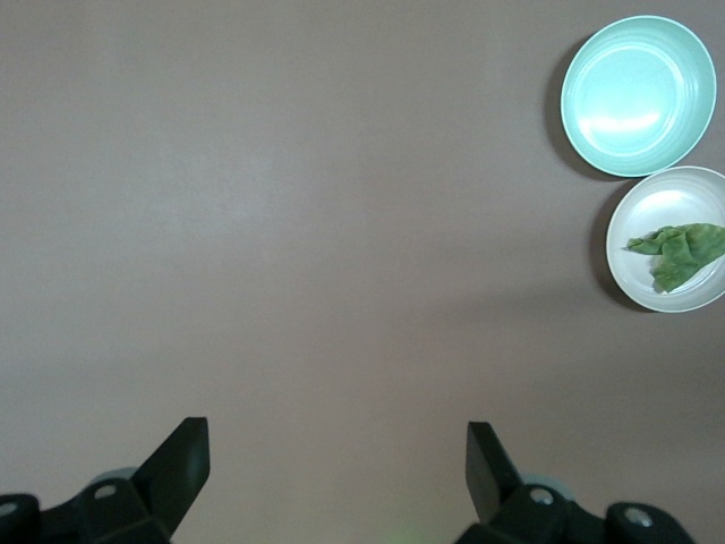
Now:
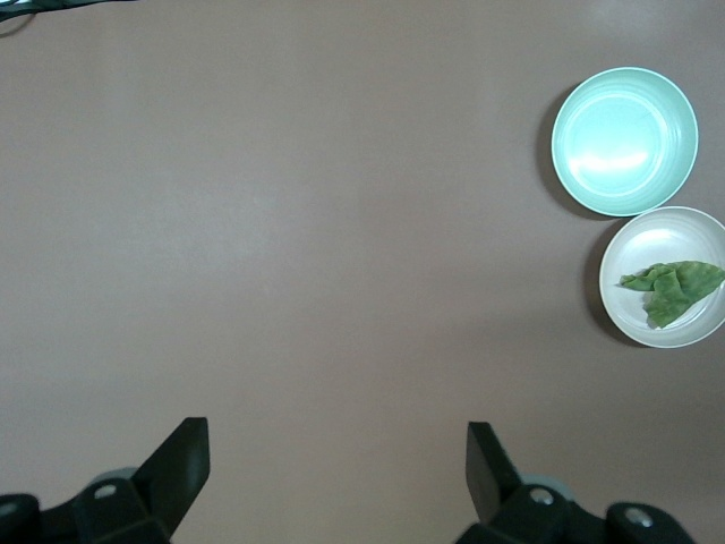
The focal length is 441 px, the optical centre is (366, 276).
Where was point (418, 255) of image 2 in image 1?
[421, 218]
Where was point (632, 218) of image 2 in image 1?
[643, 178]
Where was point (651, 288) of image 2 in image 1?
[659, 251]
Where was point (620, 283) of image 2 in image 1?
[627, 247]
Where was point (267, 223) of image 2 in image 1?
[265, 185]
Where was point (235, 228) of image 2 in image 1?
[231, 190]
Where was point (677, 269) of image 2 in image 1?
[687, 231]
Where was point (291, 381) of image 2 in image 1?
[292, 346]
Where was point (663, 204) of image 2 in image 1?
[675, 164]
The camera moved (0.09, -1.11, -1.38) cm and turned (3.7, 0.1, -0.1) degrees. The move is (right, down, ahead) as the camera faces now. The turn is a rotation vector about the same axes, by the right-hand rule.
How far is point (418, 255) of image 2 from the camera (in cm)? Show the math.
Match in image 1: (421, 218)
Lens distortion: small
With the camera's turn undone = (421, 218) rotated by (-3.7, -0.1, 0.1) degrees = (420, 247)
Disparity in y = 247 - 255 = -8 px, too small to triangulate
Estimated depth ≈ 63.0 cm
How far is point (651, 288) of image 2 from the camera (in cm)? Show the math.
Match in image 1: (659, 251)
Lens distortion: small
With the camera's turn undone = (659, 251) rotated by (-3.7, -0.1, 0.1) degrees = (657, 280)
Disparity in y = 280 - 288 = -8 px, too small to triangulate
Estimated depth ≈ 62.0 cm
